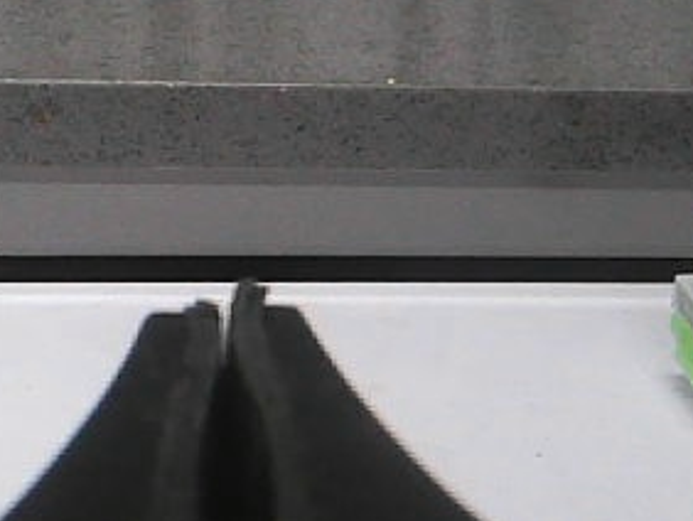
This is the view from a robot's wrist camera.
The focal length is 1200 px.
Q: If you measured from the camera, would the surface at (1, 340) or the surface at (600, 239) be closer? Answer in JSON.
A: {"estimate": "surface at (1, 340)"}
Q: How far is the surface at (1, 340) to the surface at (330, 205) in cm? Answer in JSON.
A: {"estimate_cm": 15.6}
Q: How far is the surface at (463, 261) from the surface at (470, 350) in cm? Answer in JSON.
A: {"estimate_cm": 6.3}
